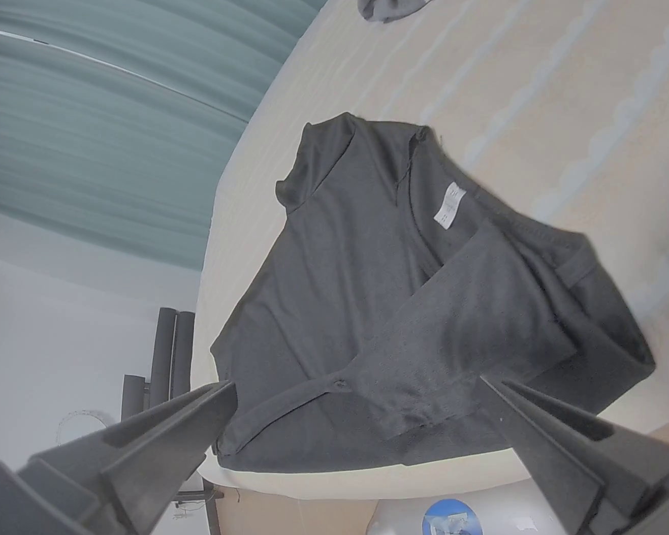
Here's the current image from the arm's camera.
- the surface at (243, 53) depth value (inches): 46.1
- excess range of the surface at (260, 397) relative to the surface at (375, 82) (inches): 1.9
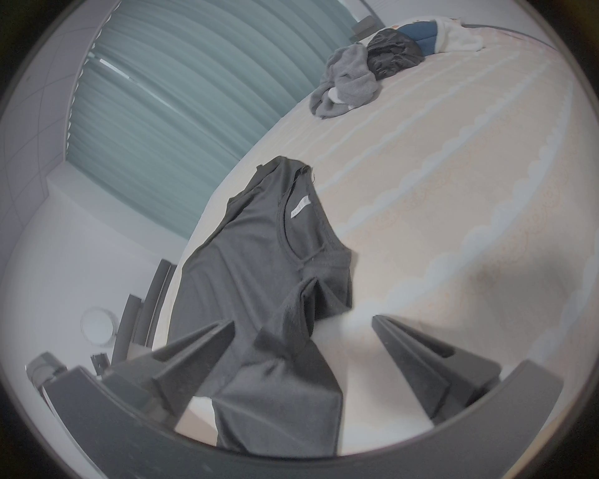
- the surface at (365, 275) depth value (inches): 4.5
- excess range of the surface at (286, 108) relative to the surface at (431, 278) (inches): 43.7
